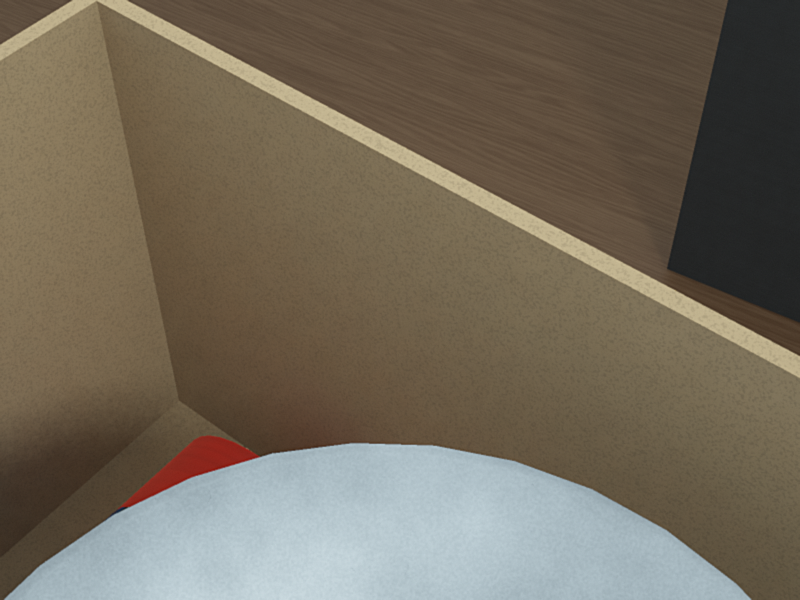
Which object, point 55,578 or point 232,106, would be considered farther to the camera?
point 232,106

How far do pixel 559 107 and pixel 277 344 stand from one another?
1.736 metres

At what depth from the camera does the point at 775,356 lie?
32.6 centimetres

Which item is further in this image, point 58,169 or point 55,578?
point 58,169

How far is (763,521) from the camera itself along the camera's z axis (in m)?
0.366

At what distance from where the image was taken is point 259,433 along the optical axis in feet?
1.814

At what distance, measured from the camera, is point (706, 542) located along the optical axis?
0.390m

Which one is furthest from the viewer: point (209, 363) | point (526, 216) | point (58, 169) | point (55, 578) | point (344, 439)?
point (209, 363)

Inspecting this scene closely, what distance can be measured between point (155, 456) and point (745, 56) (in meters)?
1.219

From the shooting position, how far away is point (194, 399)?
22.68 inches

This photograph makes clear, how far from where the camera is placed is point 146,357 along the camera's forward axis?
1.806 ft

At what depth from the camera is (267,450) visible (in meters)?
0.558

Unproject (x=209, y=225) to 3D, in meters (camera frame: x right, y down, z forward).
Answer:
(-0.069, -0.027, 0.470)

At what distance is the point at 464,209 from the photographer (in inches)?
14.47

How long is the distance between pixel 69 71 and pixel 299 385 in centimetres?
14.8

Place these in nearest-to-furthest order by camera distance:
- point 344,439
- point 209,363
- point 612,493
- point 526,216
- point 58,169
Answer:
point 526,216
point 612,493
point 58,169
point 344,439
point 209,363

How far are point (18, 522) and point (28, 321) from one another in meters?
0.103

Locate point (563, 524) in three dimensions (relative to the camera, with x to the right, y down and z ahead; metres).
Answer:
(0.043, 0.059, 0.338)

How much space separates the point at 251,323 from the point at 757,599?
0.212 m

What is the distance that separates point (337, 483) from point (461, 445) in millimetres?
116

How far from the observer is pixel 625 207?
2006 mm

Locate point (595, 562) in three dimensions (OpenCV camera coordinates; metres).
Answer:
(0.051, 0.068, 0.336)

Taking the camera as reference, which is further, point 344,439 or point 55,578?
point 344,439
